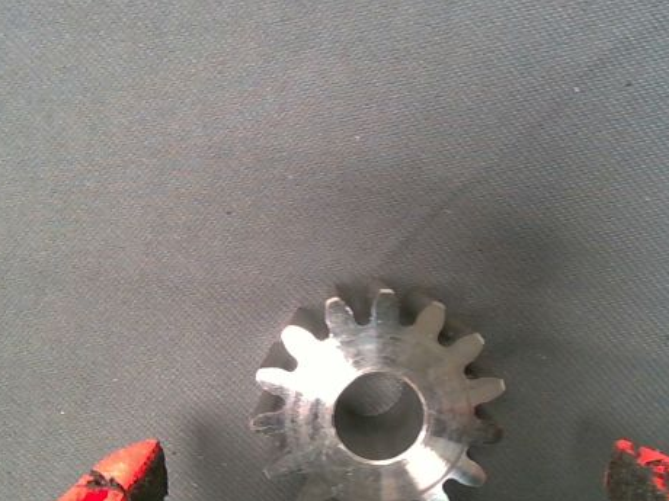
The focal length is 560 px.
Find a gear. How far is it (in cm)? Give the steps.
Position in the image: (362, 477)
Edges: (265, 389), (480, 435)
Apparent size = √((480 - 265)² + (435 - 389)²) = 220 px
Physical size ≈ 3.9 cm
Depth = focal length · physical size / apparent size = 560 · 3.9 / 220 = 9.9 cm
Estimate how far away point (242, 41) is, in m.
0.105
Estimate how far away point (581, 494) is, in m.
0.118
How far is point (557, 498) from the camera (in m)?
0.118
